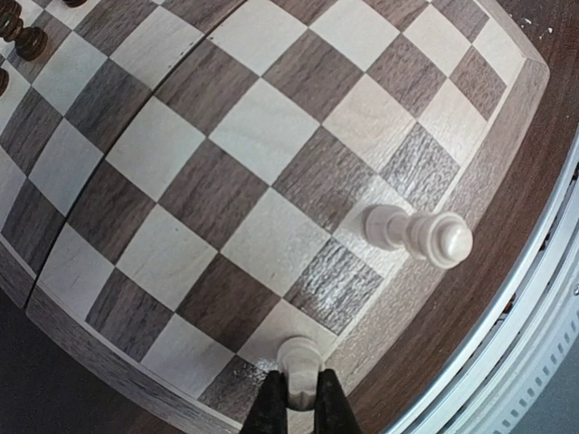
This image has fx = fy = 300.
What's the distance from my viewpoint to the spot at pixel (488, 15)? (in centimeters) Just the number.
12.0
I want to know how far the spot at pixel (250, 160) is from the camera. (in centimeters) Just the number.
10.8
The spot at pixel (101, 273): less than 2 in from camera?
no
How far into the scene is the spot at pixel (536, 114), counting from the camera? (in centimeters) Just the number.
15.7
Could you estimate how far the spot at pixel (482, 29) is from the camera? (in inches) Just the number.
4.7
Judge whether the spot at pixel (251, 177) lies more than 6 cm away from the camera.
yes
